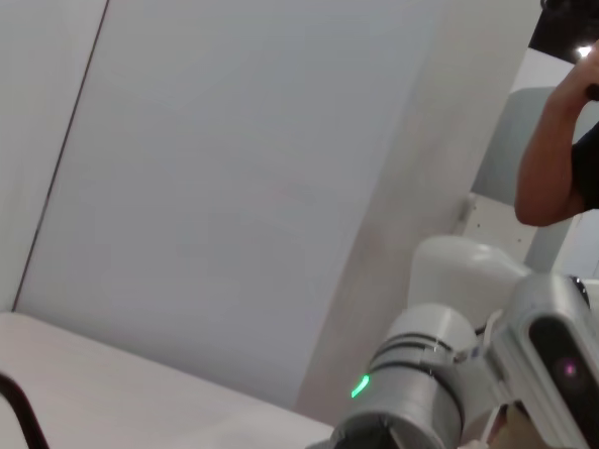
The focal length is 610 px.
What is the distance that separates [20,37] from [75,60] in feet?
0.451

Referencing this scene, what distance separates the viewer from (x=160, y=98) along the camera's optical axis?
770 mm

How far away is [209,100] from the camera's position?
0.773 meters

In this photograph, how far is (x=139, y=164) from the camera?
2.548 feet

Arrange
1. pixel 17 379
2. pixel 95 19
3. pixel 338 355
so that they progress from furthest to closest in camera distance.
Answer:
pixel 338 355
pixel 95 19
pixel 17 379

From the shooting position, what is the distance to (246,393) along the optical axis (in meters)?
0.805

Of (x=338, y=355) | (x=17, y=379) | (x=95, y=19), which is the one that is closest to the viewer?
(x=17, y=379)

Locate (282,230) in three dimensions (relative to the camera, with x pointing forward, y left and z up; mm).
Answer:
(794, 22, -8)

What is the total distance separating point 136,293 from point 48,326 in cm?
11.6

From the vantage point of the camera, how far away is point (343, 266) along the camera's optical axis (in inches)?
31.58

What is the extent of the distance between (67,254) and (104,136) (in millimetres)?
157

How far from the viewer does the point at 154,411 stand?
0.659m

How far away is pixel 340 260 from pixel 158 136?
282mm

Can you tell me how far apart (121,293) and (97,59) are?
293mm

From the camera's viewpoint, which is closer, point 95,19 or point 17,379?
point 17,379

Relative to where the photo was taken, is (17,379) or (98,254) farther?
(98,254)

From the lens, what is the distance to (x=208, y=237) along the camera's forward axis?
2.588 feet

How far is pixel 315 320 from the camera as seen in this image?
2.653 feet

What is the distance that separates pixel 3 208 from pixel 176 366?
0.285m

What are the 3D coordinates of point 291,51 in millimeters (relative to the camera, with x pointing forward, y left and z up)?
(773, 10, 216)

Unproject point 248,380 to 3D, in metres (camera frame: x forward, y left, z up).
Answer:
(0.806, 0.066, -0.206)

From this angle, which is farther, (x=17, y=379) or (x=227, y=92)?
(x=227, y=92)

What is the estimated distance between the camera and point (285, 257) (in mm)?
798
